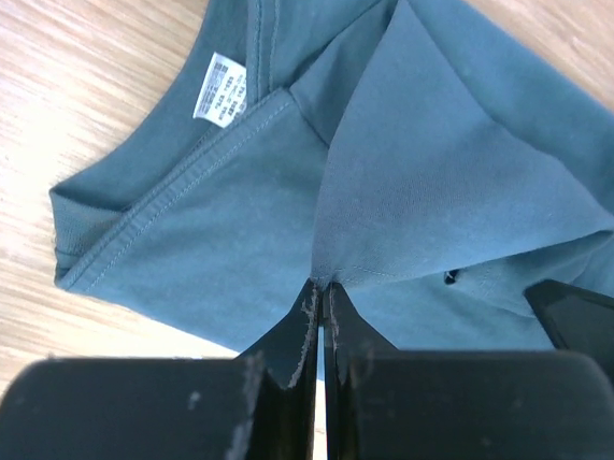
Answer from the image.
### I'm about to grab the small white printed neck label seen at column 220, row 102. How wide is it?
0.02 m.

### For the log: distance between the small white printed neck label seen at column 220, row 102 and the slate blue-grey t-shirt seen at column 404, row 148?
0.08 m.

